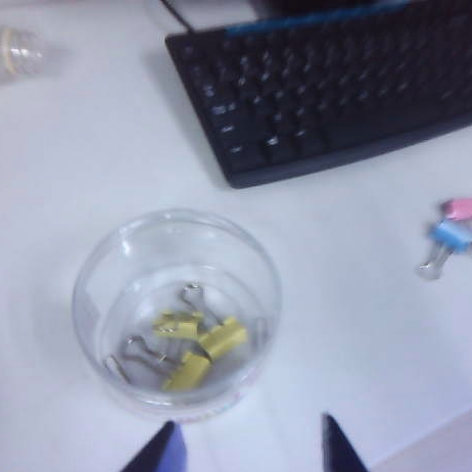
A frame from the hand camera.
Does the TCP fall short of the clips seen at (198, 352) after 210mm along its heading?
No.
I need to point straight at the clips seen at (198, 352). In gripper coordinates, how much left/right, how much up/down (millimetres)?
The gripper should go 50mm to the left and 108mm down.
